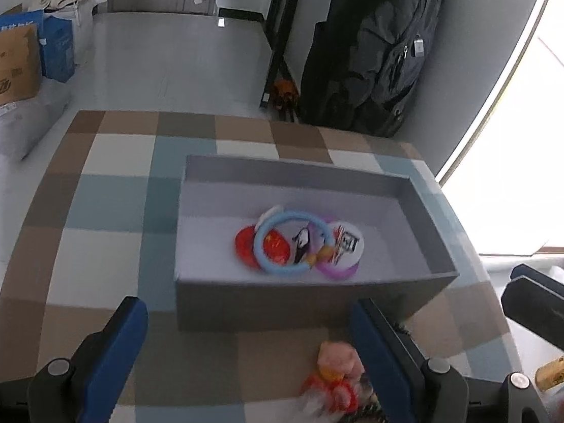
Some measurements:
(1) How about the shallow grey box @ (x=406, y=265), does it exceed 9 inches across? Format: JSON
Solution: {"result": false}
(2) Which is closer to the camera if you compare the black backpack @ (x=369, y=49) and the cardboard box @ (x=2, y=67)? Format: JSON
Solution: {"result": "black backpack"}
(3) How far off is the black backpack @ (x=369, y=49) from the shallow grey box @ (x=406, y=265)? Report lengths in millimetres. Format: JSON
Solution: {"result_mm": 394}
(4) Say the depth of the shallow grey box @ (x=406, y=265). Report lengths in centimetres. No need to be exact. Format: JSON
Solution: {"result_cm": 23}
